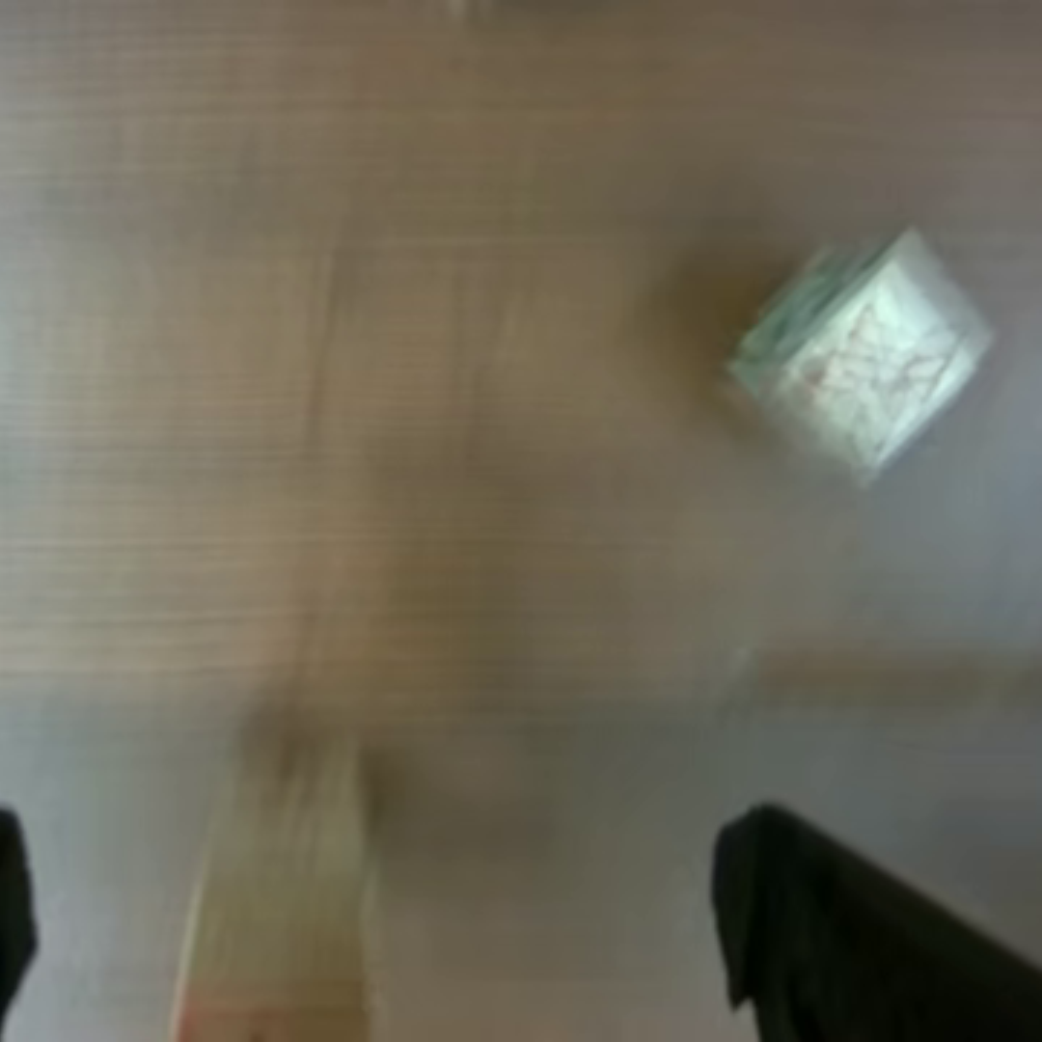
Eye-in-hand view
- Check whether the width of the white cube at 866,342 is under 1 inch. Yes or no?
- No
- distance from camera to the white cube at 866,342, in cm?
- About 17.9 centimetres
